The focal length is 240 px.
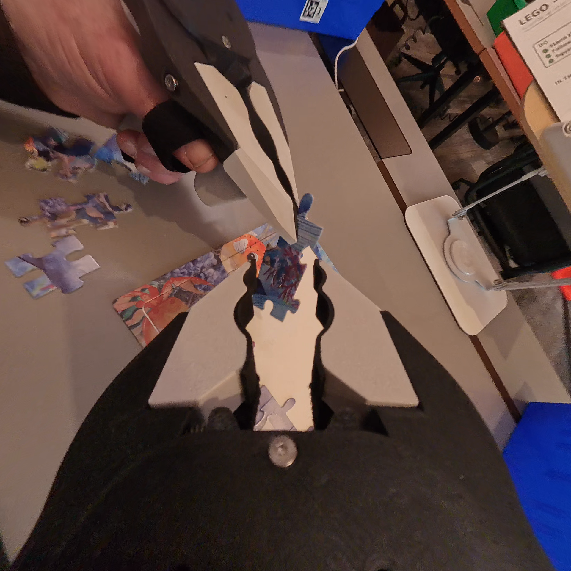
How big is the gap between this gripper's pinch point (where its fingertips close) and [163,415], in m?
0.11

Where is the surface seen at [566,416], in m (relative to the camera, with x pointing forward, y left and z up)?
(0.327, -0.383, -0.179)

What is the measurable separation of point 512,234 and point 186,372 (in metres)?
1.51

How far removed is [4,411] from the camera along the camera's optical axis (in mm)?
159

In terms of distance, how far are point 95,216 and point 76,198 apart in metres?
0.02

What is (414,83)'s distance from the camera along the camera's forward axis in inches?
86.52

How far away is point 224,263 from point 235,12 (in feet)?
0.58

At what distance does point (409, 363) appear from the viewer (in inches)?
2.88

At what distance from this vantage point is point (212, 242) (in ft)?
0.81

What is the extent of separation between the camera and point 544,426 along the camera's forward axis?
331 mm

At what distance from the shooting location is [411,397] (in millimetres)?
64

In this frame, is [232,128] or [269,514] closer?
[269,514]

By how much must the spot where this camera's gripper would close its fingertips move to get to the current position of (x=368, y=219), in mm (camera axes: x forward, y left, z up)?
(198, -122, 81)

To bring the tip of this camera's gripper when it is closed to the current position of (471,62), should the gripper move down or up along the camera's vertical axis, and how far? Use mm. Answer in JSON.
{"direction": "up", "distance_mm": 1230}

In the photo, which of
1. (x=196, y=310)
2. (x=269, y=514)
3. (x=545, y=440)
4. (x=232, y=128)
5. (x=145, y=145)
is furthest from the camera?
(x=545, y=440)

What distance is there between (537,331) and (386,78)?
8.122 ft

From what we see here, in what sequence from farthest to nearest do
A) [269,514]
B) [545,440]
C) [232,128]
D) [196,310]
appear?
1. [545,440]
2. [232,128]
3. [196,310]
4. [269,514]

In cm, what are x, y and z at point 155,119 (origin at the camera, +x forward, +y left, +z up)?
(12.6, 6.9, 8.8)

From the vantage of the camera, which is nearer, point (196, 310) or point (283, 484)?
point (283, 484)

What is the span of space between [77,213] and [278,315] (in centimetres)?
19.3

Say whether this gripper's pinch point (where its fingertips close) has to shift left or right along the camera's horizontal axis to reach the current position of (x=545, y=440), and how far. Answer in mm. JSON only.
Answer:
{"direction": "right", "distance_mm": 339}

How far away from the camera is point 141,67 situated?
12.2 cm

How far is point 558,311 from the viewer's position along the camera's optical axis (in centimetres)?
218.5

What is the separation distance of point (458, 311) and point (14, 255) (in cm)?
51.5

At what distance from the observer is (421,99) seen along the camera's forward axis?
7.115ft

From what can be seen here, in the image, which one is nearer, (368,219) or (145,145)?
(145,145)

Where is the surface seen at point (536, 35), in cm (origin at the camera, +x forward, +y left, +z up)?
(25.7, -27.0, 26.9)
